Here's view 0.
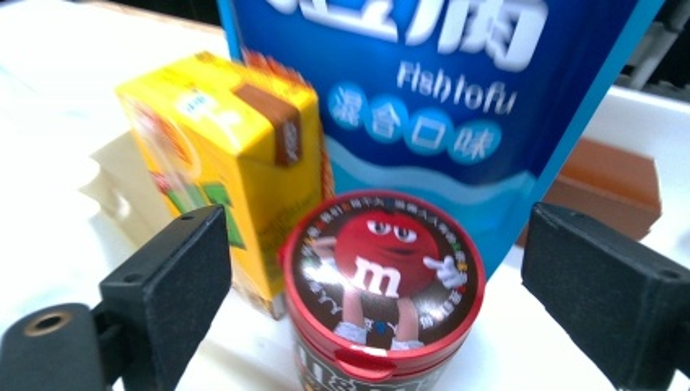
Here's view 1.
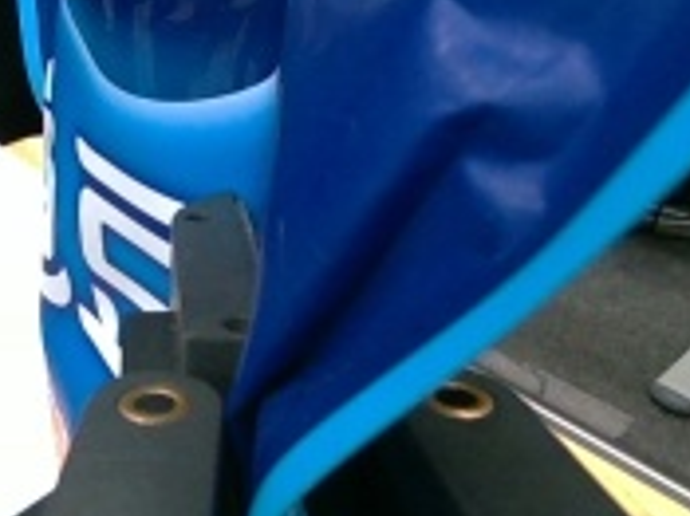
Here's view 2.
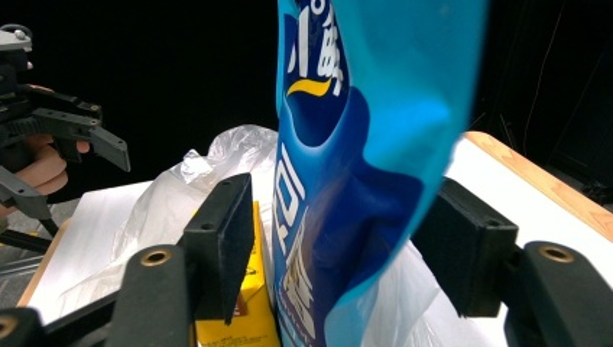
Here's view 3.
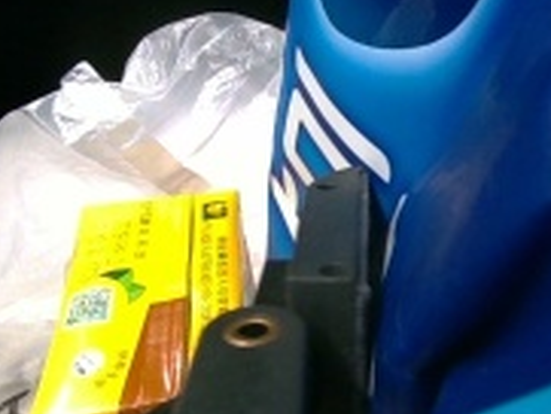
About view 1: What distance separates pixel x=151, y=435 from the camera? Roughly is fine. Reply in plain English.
About 0.07 m from the camera.
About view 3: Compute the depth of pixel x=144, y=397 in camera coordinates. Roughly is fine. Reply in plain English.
That's 0.13 m.
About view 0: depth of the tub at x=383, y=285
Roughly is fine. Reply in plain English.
Approximately 0.11 m.
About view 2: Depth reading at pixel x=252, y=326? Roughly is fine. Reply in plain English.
0.16 m from the camera.
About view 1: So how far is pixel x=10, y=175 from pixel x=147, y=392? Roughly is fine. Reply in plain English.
I get 0.60 m.
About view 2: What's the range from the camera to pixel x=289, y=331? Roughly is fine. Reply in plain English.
That's 0.13 m.
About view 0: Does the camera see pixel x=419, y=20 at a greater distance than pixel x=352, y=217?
no
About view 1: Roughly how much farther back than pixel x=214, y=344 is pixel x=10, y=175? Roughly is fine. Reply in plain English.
About 0.53 m further away.
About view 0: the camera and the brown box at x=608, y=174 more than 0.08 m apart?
yes
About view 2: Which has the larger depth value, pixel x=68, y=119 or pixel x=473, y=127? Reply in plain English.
That would be pixel x=473, y=127.
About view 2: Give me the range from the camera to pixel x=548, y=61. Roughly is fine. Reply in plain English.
It's roughly 1.08 m from the lens.
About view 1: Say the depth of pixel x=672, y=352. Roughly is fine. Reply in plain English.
Roughly 1.59 m.
